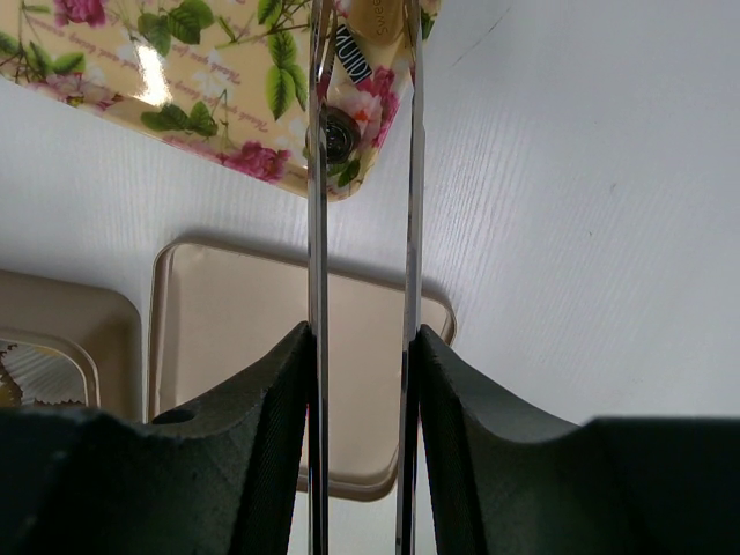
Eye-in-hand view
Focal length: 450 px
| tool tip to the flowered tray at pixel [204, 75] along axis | 13.9 cm |
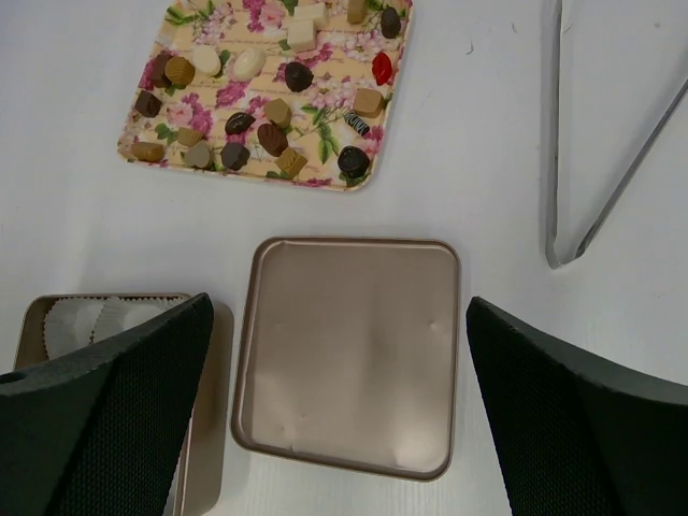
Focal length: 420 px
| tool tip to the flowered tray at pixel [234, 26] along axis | 41.5 cm |
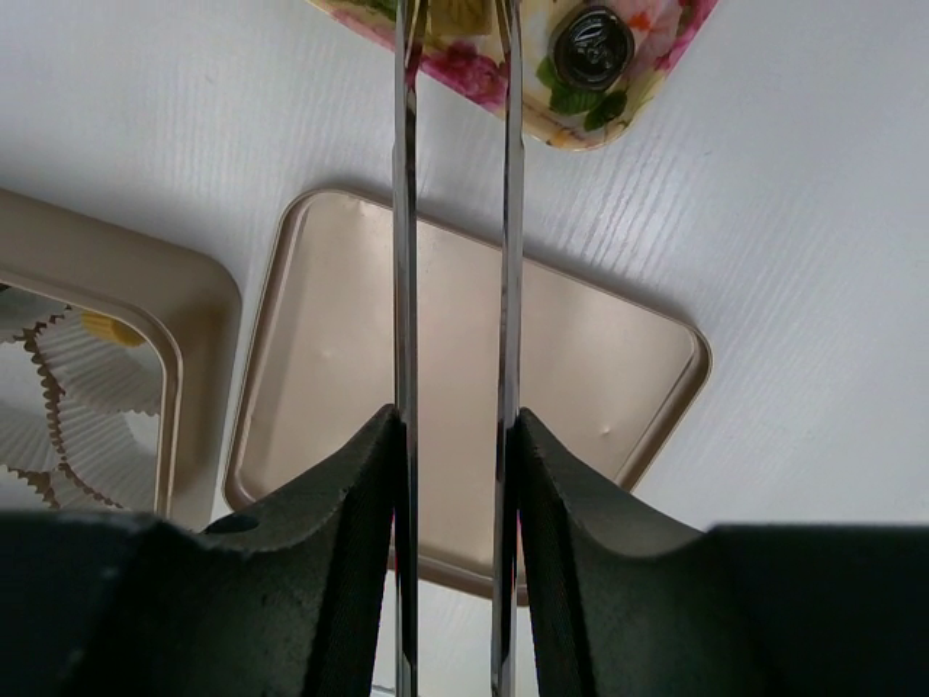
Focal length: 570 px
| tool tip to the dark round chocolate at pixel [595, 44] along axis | 10.8 cm |
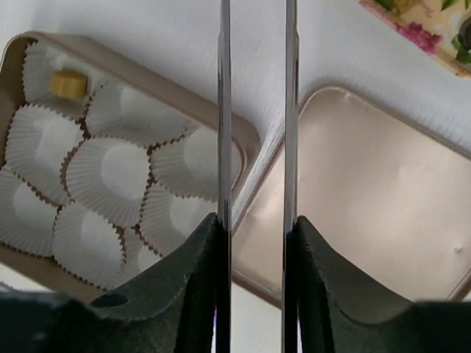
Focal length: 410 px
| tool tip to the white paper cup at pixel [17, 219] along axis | 11.7 cm |
